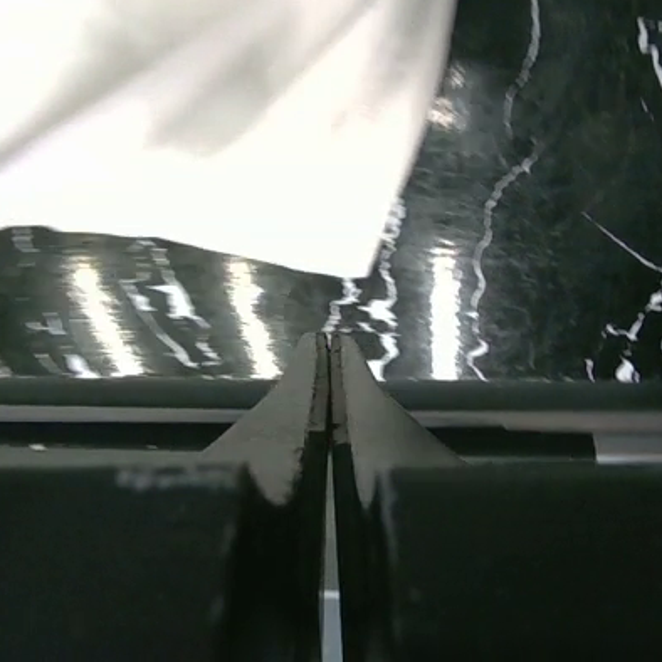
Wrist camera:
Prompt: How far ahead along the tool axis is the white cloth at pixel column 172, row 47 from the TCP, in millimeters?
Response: 58

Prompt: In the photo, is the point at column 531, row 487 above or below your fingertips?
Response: below

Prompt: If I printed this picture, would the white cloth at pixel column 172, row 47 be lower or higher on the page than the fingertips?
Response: higher

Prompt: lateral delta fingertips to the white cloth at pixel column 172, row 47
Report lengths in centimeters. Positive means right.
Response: -3.7

